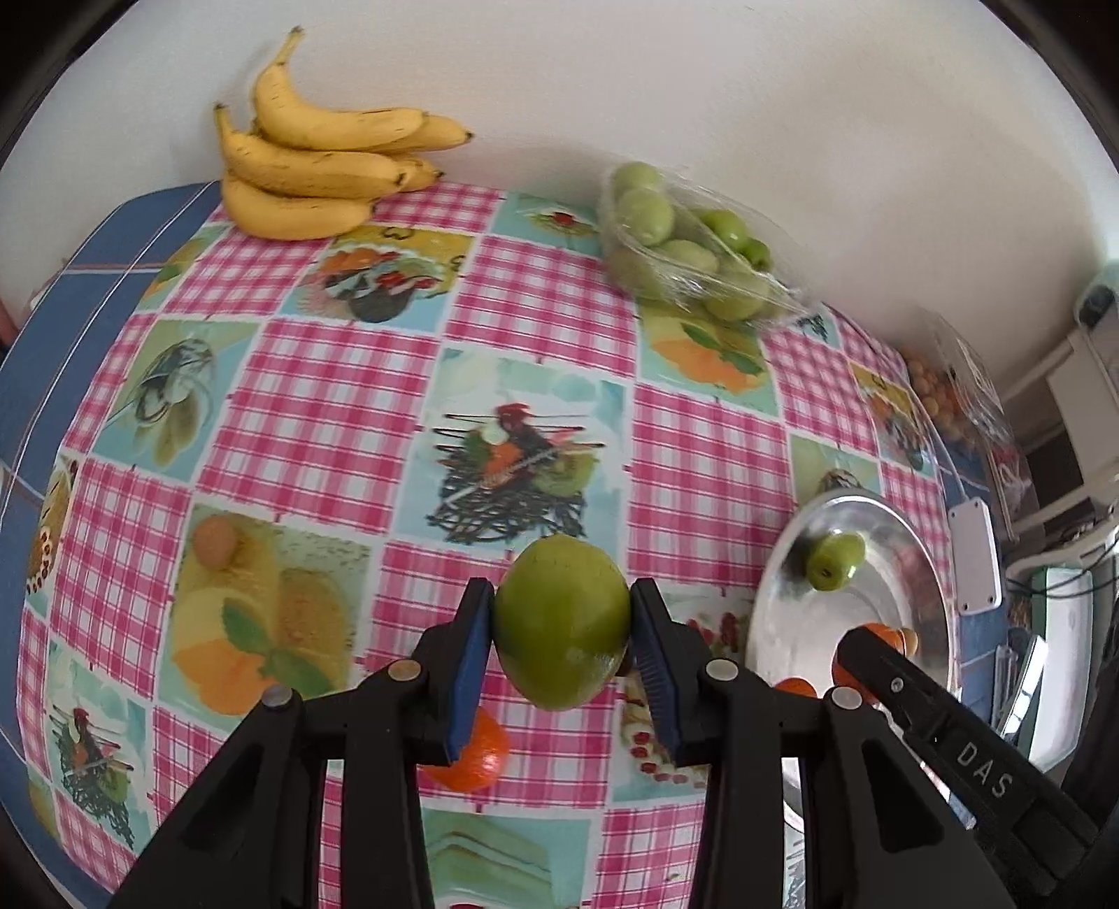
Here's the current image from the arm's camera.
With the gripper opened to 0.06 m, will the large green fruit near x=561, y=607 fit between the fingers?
yep
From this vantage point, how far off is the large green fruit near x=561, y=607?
0.100 m.
